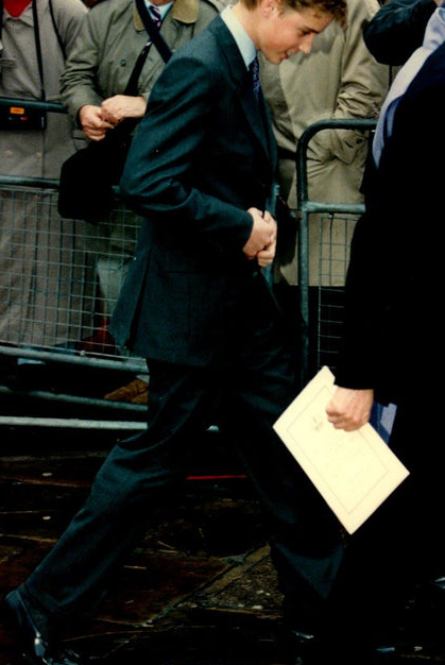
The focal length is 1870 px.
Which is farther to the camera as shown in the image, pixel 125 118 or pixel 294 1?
pixel 125 118

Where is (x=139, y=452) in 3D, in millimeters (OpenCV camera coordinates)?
(-217, 312, 4906)

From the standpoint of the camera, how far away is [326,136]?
656 centimetres

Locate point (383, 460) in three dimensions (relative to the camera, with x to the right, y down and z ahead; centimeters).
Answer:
(37, 29, 430)

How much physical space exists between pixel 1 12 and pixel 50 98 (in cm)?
38

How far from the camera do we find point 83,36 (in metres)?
6.80

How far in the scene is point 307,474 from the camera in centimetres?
453

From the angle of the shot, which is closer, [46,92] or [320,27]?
[320,27]

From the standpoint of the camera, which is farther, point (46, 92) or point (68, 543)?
point (46, 92)

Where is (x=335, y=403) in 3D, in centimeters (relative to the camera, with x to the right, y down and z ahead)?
(26, 16, 431)

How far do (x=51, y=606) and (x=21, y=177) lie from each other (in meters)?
2.58

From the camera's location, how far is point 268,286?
5044 mm

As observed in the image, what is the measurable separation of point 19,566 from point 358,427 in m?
1.90

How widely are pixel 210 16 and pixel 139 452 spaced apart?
2282 millimetres

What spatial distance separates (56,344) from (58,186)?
0.82m

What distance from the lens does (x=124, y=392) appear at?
25.0 feet

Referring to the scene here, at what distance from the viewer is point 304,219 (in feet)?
21.5

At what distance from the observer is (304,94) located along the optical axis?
6.56 metres

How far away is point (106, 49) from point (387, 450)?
2895mm

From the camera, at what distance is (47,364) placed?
7.80 meters

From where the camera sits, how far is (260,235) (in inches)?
188
